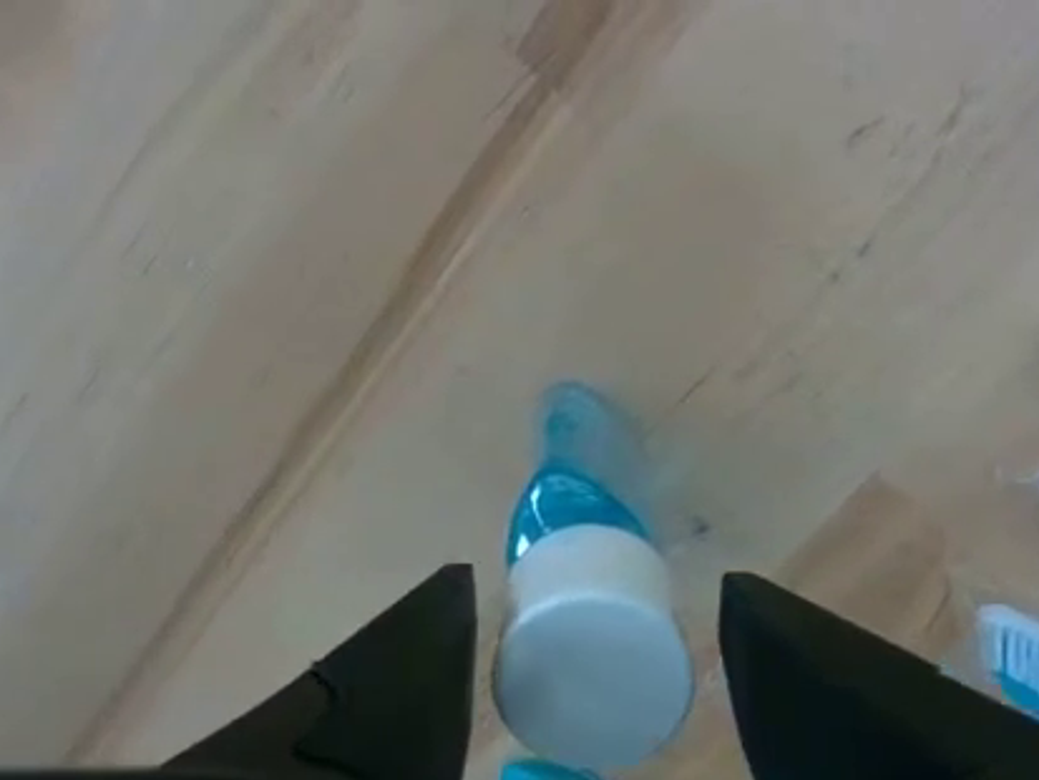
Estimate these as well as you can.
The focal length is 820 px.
Judging by the image, how wide do you think the white cap is?
a: 21 millimeters
b: 10 millimeters
a
